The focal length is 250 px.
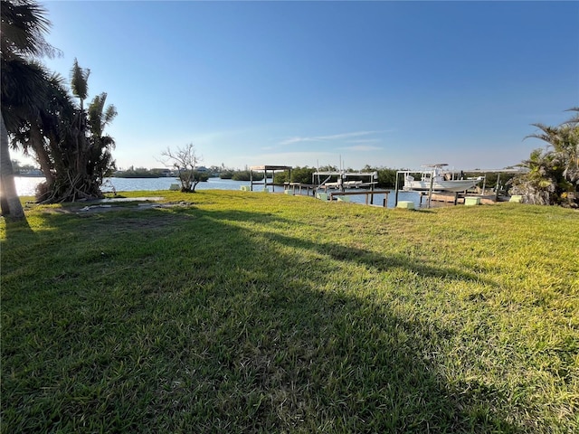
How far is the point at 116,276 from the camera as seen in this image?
2.54m

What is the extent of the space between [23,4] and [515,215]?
12588 millimetres

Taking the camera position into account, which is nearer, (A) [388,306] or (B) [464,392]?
(B) [464,392]

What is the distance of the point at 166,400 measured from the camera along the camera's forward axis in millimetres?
1214

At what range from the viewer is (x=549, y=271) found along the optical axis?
107 inches

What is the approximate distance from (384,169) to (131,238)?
37368 mm

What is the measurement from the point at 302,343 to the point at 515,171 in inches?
719

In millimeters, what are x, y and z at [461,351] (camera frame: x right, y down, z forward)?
(1056, 823, 1547)

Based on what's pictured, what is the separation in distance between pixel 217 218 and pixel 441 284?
472 cm

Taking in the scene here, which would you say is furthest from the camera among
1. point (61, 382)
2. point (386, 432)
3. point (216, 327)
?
point (216, 327)

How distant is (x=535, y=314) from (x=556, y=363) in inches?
23.5

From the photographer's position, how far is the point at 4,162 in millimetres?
5016

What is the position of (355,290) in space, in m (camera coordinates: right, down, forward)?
(0.59, 0.66, 2.26)

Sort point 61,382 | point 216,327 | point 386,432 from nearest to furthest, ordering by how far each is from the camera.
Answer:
point 386,432, point 61,382, point 216,327

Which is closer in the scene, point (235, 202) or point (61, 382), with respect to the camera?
point (61, 382)

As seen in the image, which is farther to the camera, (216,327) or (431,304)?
(431,304)

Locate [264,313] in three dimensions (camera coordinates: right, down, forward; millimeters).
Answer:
(-186, 722, 1892)

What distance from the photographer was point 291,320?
1820 millimetres

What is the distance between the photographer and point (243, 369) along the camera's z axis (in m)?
1.41

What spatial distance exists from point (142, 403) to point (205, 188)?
20576mm

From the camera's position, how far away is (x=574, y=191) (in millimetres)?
9508

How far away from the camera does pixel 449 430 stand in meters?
1.09

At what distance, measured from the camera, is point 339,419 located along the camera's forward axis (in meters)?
1.12
